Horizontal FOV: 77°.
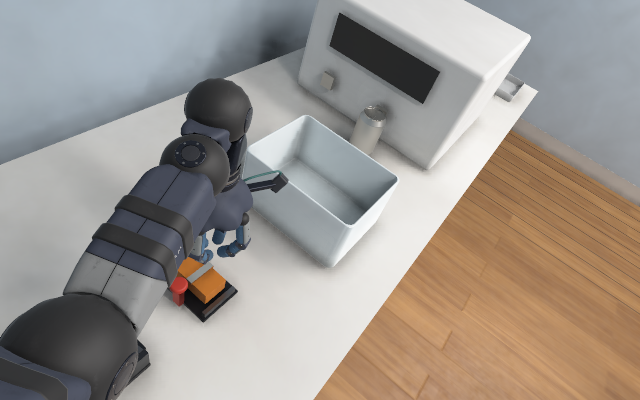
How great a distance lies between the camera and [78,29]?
0.830m

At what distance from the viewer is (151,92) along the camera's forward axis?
1.093 m

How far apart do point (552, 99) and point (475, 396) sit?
2281 mm

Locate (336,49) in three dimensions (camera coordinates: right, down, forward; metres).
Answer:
(0.044, -0.401, 1.066)

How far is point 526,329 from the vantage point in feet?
6.303

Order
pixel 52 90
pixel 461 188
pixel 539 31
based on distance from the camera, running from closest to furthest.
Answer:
pixel 52 90 → pixel 461 188 → pixel 539 31

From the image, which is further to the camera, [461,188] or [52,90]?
[461,188]

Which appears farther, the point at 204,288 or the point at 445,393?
the point at 445,393

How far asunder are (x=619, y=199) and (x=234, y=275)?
322.2 cm

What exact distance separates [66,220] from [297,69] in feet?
2.681

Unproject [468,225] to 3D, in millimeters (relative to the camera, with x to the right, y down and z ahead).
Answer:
(857, 147, 2308)

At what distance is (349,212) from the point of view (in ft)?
2.988

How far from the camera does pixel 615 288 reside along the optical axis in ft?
7.482

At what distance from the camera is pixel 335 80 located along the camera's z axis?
1124 millimetres

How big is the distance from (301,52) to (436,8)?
18.26 inches

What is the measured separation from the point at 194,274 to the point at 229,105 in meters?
0.357

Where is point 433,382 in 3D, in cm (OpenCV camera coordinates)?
(46.0, 74.0, 162.0)

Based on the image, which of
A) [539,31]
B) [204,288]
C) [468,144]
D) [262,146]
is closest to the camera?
[204,288]

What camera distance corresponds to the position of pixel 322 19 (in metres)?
1.053

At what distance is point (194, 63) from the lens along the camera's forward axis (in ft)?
3.797

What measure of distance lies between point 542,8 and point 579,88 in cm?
60.9

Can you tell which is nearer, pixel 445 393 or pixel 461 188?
pixel 461 188

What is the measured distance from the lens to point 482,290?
201.1cm
